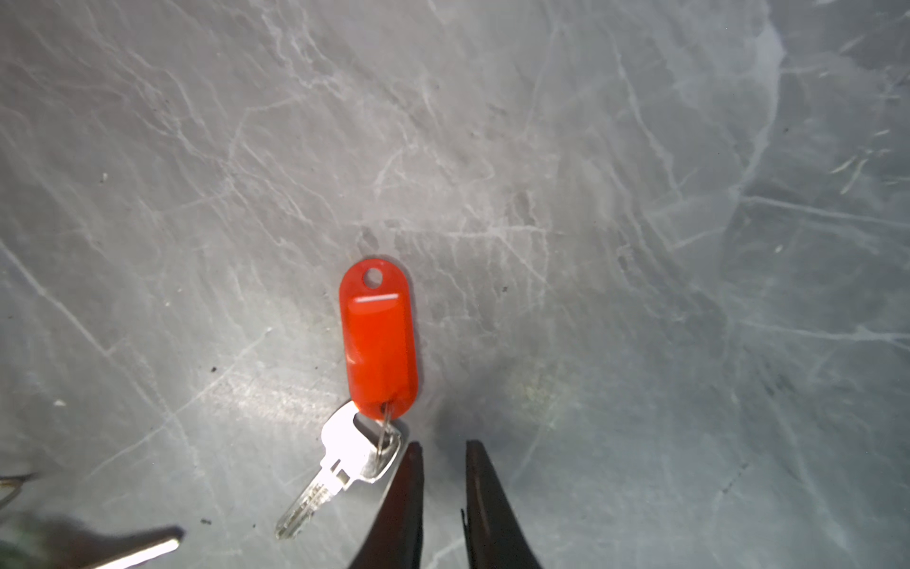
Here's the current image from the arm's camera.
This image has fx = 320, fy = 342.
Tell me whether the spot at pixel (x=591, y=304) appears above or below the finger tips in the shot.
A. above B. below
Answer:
A
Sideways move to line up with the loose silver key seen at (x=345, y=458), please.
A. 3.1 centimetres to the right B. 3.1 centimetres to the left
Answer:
B
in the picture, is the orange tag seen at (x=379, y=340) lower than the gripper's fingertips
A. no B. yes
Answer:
A
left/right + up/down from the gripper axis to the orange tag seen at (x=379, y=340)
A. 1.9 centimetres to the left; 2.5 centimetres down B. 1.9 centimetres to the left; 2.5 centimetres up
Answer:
B
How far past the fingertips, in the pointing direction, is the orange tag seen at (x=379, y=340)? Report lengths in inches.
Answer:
0.8 inches
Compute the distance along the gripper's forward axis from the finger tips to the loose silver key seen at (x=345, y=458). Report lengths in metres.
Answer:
0.008 metres
